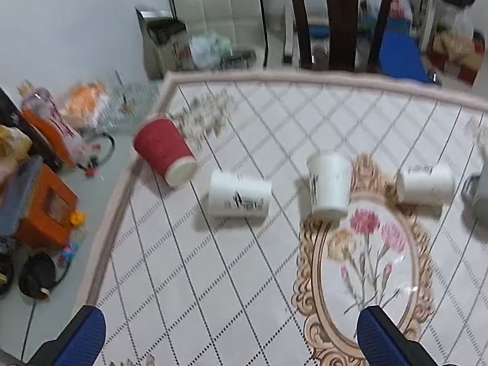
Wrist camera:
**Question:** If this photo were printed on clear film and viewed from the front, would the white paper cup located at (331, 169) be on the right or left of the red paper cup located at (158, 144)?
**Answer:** right

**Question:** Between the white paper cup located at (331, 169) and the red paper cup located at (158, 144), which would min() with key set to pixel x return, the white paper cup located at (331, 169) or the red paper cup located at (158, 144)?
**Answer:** the red paper cup

